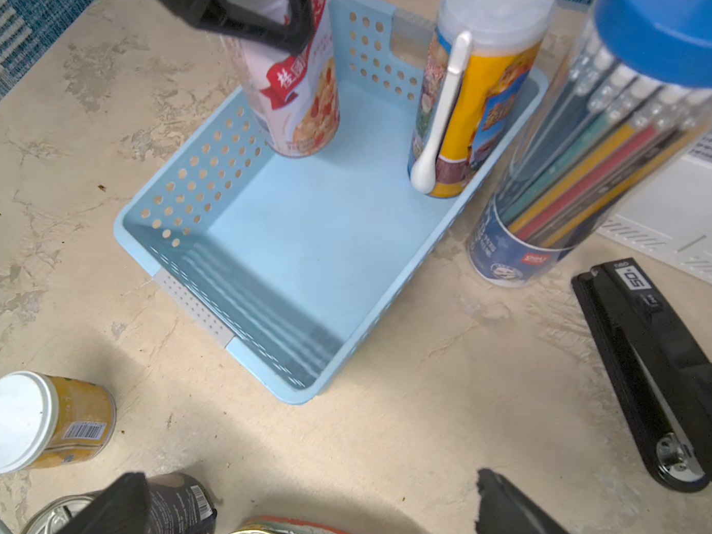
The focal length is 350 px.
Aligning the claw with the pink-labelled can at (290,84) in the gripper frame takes 0.5 inches left and 4.0 inches up.
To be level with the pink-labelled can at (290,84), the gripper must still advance 6.8 inches.
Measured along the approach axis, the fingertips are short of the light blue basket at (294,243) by 10.7 inches.
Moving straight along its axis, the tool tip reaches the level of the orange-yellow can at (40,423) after 4.8 inches.
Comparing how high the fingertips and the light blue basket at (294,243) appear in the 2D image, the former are lower.
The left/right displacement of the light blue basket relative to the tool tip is 0.8 inches left.
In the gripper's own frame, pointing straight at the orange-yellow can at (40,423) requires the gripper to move down.
